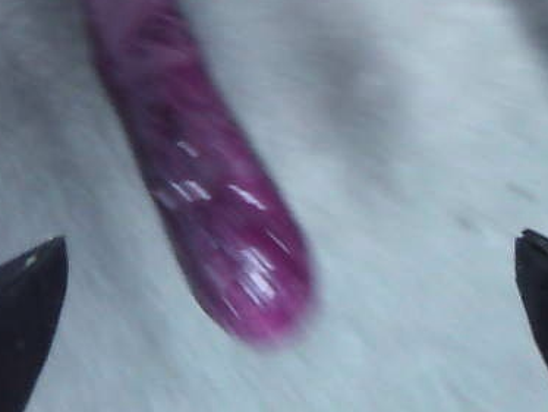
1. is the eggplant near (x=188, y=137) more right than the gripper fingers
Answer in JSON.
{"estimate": false}
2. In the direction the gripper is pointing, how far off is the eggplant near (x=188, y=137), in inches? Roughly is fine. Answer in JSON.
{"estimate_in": 3}
